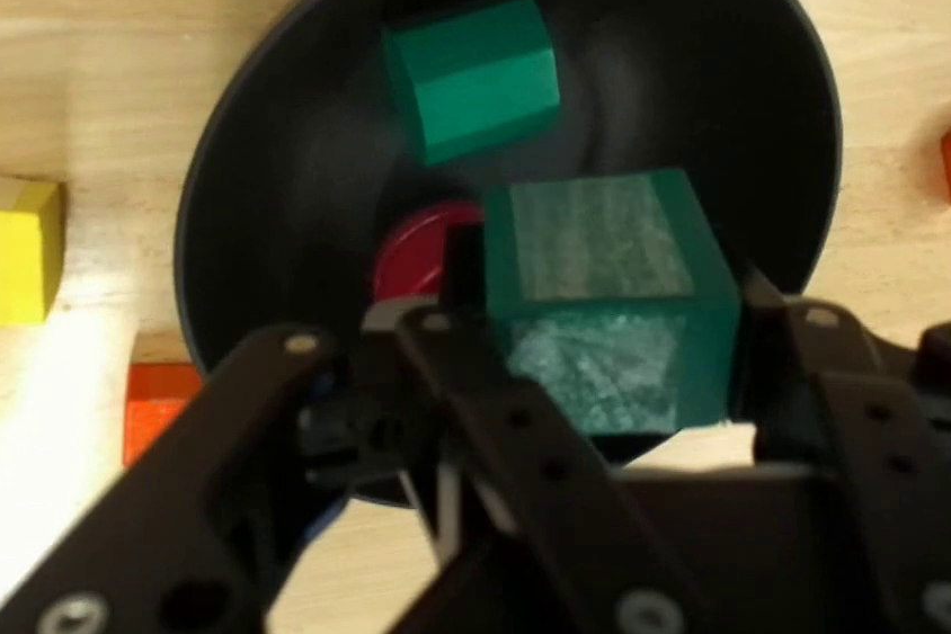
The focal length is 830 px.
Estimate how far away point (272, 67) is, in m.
0.173
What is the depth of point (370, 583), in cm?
34.9
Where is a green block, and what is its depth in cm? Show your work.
Pixel: (471, 60)
Endpoints: (458, 15), (489, 147)
Size in pixels = sqrt((489 - 458)^2 + (147 - 15)^2) = 136 px
True size: about 3.4 cm
Depth = focal length * true size / size in pixels = 830 * 3.4 / 136 = 20.8 cm
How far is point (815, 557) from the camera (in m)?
0.082
